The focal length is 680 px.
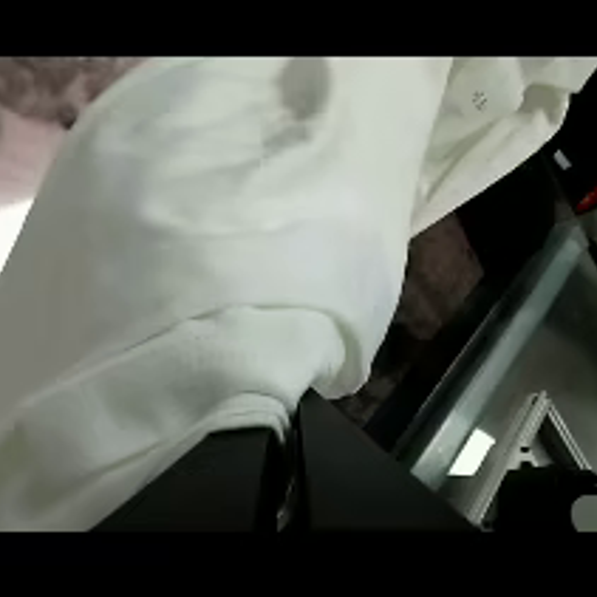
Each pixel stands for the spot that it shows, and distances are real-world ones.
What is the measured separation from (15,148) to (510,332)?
67.5 centimetres

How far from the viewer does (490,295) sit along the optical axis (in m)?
0.96

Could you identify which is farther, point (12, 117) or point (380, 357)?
point (380, 357)

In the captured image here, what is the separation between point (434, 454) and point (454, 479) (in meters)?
0.05

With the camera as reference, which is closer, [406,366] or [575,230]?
[406,366]

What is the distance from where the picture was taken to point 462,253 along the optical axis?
93.0cm

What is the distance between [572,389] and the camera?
1019 millimetres

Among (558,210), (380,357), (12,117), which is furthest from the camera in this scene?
(558,210)

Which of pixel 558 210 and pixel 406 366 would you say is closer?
pixel 406 366

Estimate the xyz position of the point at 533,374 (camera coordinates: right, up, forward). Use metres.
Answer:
(0.330, -0.107, 0.960)

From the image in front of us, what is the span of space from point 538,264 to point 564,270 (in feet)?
0.19

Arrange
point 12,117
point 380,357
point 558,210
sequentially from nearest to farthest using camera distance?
1. point 12,117
2. point 380,357
3. point 558,210

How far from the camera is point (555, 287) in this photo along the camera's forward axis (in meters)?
1.05

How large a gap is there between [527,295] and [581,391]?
176 mm

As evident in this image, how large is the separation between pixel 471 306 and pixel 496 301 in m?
0.06

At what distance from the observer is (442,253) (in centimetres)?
90.0

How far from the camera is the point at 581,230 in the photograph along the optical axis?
115.1 centimetres

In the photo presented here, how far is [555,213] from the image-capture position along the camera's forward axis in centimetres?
111.4

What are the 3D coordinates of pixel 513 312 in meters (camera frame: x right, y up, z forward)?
(0.303, -0.020, 0.966)

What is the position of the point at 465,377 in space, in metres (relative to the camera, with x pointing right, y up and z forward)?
(0.211, -0.100, 0.862)

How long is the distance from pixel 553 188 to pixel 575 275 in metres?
0.15

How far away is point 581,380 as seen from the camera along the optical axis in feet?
3.42

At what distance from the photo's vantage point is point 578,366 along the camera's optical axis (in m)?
1.05
